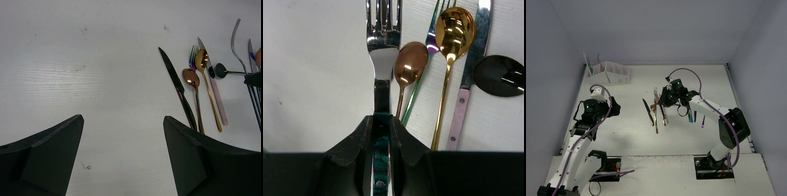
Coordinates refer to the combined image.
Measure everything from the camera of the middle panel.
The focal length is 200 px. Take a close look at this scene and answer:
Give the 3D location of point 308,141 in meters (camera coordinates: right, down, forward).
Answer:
(-0.159, 0.081, 0.365)

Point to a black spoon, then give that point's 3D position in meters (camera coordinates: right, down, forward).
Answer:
(501, 75), at (0.102, -0.021, 0.192)

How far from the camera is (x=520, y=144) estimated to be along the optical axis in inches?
8.23

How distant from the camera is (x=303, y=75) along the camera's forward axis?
34.4cm

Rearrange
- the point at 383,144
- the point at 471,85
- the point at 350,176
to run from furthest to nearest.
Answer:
the point at 471,85
the point at 383,144
the point at 350,176

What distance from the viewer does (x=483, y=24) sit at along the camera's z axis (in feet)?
0.67

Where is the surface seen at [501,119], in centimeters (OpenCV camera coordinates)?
(11.2, 2.2, 21.3)

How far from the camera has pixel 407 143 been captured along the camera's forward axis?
91 millimetres

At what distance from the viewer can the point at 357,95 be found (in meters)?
0.29

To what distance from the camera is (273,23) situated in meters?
0.36

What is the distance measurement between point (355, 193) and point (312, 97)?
0.31 meters

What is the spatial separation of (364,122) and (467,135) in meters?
0.15

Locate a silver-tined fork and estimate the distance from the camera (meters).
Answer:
[383,38], 0.133 meters

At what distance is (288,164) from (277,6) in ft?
1.36

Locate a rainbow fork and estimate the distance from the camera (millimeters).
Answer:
(431,42), 231 millimeters

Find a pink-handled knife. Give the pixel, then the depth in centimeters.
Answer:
(463, 88), 22.1 centimeters

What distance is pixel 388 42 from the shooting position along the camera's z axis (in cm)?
13.4

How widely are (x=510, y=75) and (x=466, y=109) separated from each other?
5.7 centimetres

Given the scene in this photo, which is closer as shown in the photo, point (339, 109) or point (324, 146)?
point (339, 109)

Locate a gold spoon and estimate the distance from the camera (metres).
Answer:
(453, 27), 0.197 metres

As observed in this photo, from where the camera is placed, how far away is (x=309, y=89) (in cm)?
34.2

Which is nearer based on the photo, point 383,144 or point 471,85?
point 383,144

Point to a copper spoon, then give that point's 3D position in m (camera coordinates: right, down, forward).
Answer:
(410, 65), at (0.020, -0.039, 0.237)
